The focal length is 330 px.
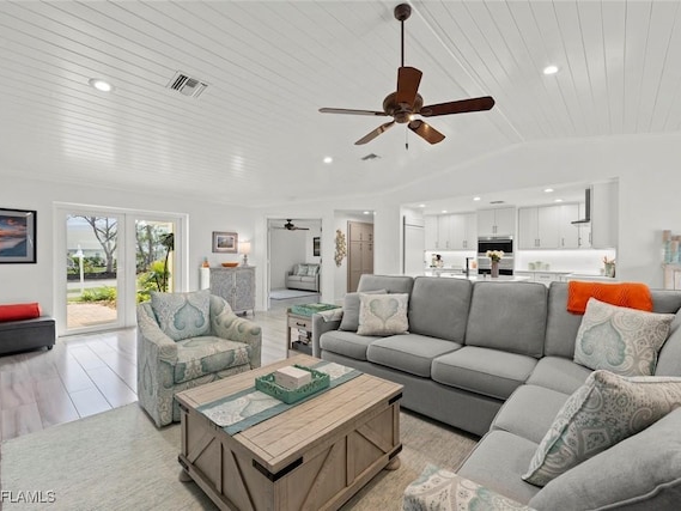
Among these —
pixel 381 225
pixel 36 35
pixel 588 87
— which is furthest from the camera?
pixel 381 225

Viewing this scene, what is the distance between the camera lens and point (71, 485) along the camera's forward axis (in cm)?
190

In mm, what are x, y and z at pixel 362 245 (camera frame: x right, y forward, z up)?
(598, 8919, 253)

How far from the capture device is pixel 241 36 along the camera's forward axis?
2.10m

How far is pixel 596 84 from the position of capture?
271 centimetres

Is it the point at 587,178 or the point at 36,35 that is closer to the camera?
the point at 36,35

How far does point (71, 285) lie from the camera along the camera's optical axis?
5301mm

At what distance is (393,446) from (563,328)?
59.6 inches

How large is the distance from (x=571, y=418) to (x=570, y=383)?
1.14 metres

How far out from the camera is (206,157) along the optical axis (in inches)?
169

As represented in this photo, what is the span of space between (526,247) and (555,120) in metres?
3.61

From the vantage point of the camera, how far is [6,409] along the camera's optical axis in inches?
110

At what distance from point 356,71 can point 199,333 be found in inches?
105

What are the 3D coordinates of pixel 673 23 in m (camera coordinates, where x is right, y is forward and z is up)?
(2.03, 1.93, 1.41)

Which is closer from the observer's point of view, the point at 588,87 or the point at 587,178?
the point at 588,87

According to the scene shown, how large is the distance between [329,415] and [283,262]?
9.86 m

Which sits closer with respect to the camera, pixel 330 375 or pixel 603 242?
pixel 330 375

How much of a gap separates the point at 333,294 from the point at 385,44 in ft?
18.3

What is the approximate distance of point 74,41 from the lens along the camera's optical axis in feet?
6.87

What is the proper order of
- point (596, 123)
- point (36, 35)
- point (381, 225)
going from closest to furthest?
point (36, 35) < point (596, 123) < point (381, 225)

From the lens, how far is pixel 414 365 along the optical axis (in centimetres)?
247

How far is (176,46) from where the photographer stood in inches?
85.3

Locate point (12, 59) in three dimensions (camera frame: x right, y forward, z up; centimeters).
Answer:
(-211, 224, 127)
